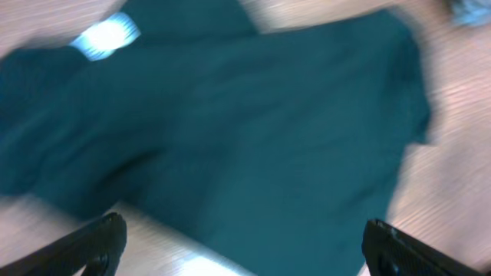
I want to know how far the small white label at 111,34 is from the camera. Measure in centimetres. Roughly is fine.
28
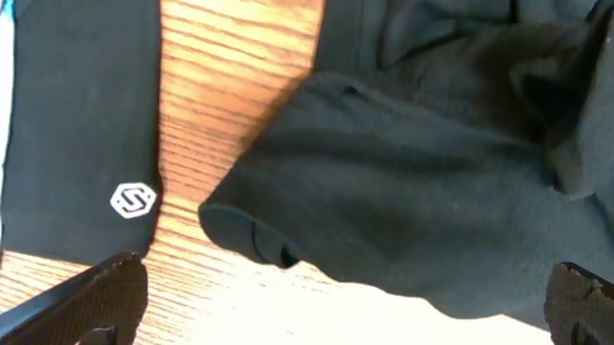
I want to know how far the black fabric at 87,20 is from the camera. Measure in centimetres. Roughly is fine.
20
